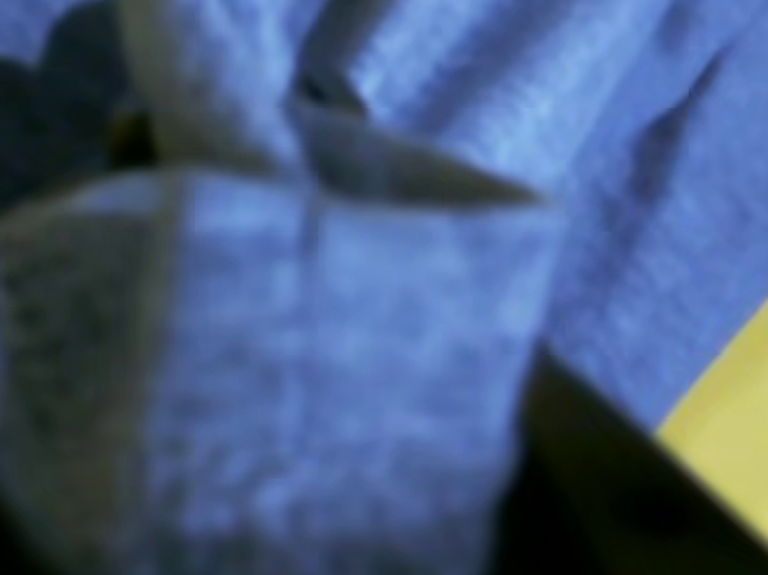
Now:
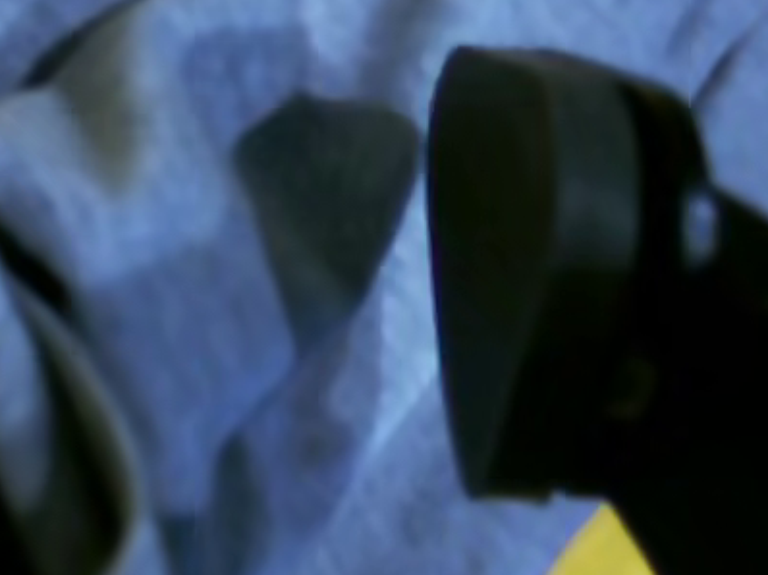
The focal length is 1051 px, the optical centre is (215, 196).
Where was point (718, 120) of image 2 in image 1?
[703, 126]
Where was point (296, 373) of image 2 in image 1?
hidden
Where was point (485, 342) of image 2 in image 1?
moved
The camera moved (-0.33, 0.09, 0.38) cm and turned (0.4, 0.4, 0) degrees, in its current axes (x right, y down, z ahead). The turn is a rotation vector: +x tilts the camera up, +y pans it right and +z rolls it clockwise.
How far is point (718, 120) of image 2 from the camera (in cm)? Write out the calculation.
Match in image 1: (703, 126)
Lens distortion: small
Corrected for the turn = (703, 126) rotated by (-0.4, -0.4, 0) degrees = (694, 134)
Shift in x = 694 - 718 = -24 px
Pixels from centre = 694 - 215 = 479 px
Depth = (focal length * move right - pixels from centre * move ahead) / shift = (1051 * (-0.33) - 479 * 0.38) / (-24) = (-346.83 - 182.02) / (-24) = -528.85 / (-24) = 22.0 cm
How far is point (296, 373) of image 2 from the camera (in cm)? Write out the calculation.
Match in image 1: hidden, so can't triangulate
Estimated depth ≈ 13.9 cm
